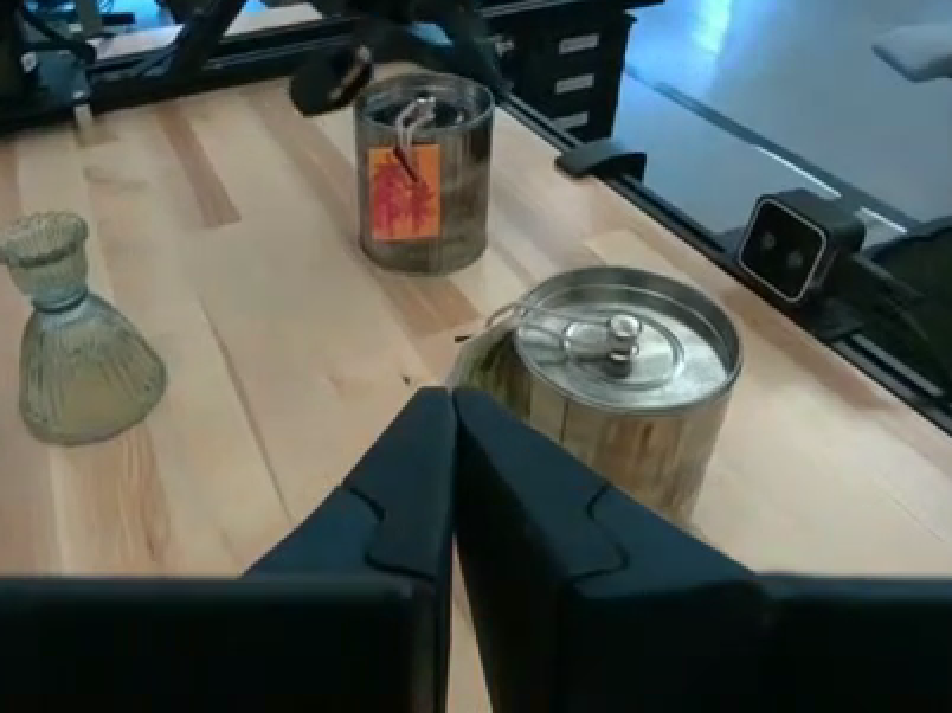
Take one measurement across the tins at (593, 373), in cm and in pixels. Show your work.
Real size ~ 7.0 cm
Endpoints: (516, 348), (720, 416)
Size in pixels = sqrt((720 - 516)**2 + (416 - 348)**2) = 215 px
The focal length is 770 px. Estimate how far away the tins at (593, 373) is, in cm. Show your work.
Depth = focal length * real size / size in pixels = 770 * 7.0 / 215 = 25.1 cm
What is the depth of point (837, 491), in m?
0.326
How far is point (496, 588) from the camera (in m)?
0.080
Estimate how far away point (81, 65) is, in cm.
67.4
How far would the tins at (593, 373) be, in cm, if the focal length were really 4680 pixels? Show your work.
Depth = focal length * real size / size in pixels = 4680 * 7.0 / 215 = 152.4 cm
